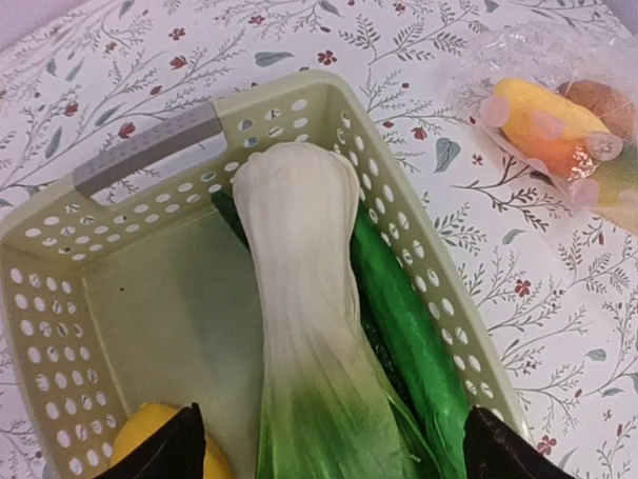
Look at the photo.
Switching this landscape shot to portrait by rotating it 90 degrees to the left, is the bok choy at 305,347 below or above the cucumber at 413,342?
Below
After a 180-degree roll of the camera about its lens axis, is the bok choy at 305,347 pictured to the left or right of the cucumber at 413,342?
Right
